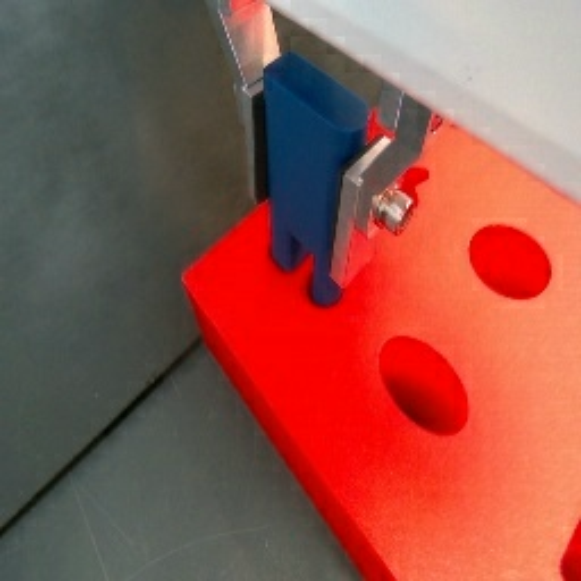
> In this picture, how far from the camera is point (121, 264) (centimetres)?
19.4 cm
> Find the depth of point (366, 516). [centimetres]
12.2 cm
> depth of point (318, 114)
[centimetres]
10.9 cm
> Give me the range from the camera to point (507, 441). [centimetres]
12.9 cm
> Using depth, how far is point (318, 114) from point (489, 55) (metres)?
0.056 m
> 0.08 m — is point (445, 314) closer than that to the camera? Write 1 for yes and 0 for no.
0
